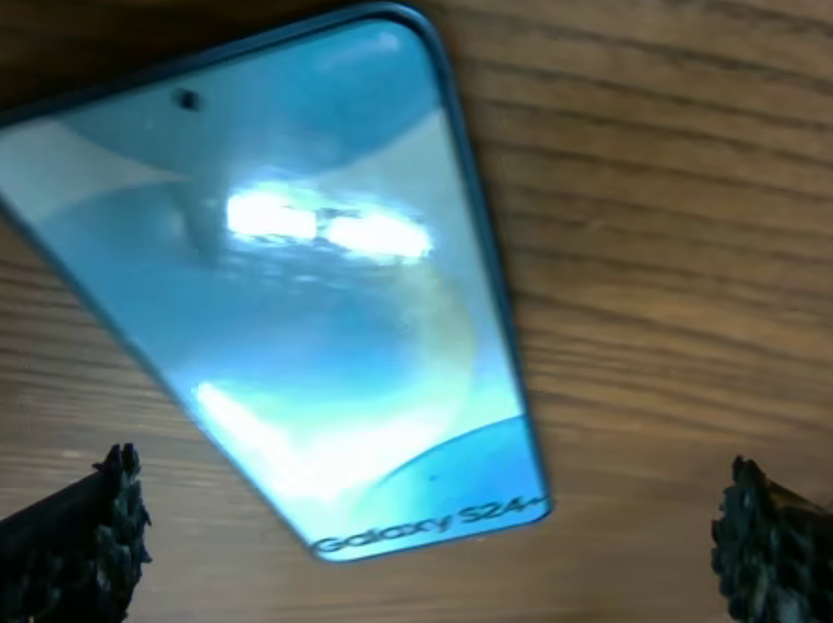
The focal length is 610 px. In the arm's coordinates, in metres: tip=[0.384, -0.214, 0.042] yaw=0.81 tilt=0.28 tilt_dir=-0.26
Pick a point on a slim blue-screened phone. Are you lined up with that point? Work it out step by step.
Slim blue-screened phone: at (240, 189)
Going straight down, the gripper lands at: (409, 328)
Gap right in the picture ≈ -0.027 m
Gap up in the picture ≈ 0.035 m
Picture right, in the arm's axes = (cos(yaw), sin(yaw)) = (cos(0.81), sin(0.81)) = (0.689, 0.724)
Picture up, in the arm's axes = (-sin(yaw), cos(yaw)) = (-0.724, 0.689)
Move = gap right × picture right + gap up × picture up = -0.027 × (0.689, 0.724) + 0.035 × (-0.724, 0.689) = (-0.044, 0.005) m
Goal = tip + move = (0.384, -0.214) + (-0.044, 0.005) = (0.340, -0.209) m
Distance to move = √((-0.044)² + 0.005²) = 0.044 m
Lined up (within 0.02 m)? 0.044 ≥ 0.02, so no
